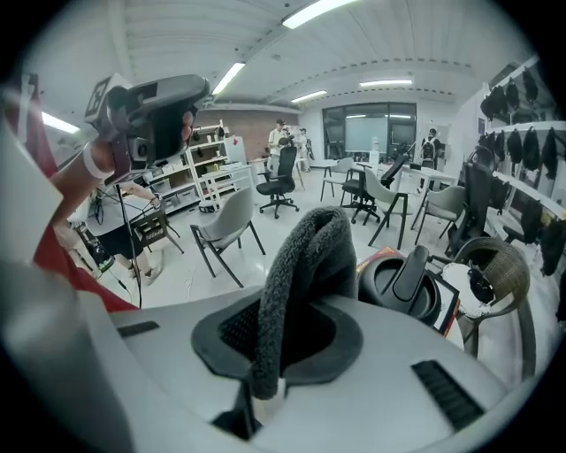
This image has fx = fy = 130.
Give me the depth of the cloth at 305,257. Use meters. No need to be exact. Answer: Approximately 0.07 meters.
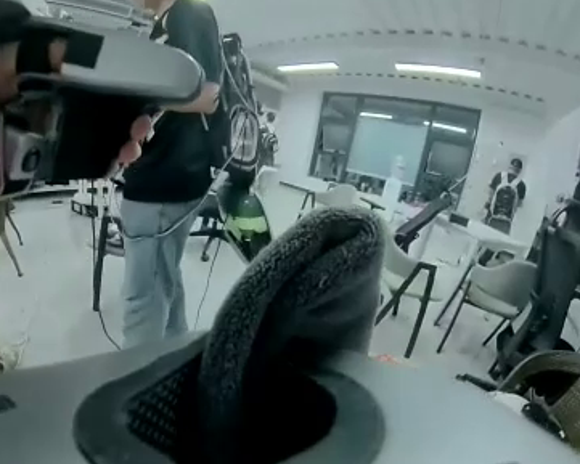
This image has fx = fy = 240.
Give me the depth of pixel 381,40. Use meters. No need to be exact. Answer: Approximately 2.81 meters.
